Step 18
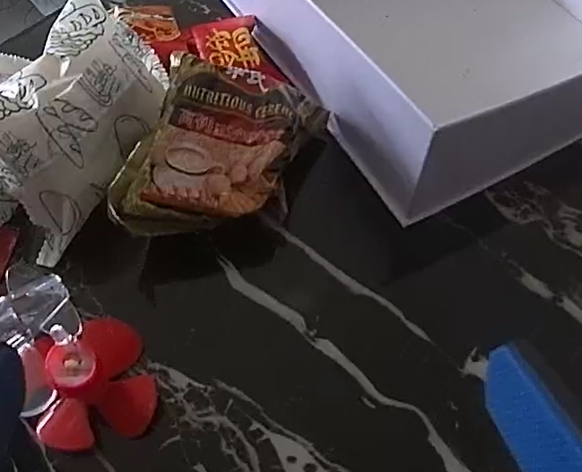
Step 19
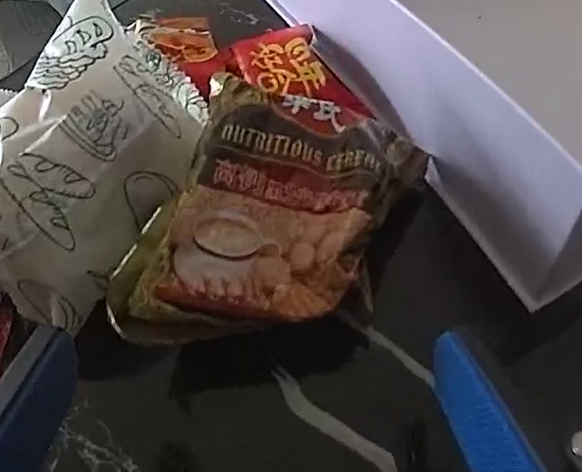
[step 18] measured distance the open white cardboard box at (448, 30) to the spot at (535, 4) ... 3.5 inches.
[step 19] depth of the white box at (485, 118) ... 5.7 inches.
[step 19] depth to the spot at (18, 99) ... 5.6 inches.
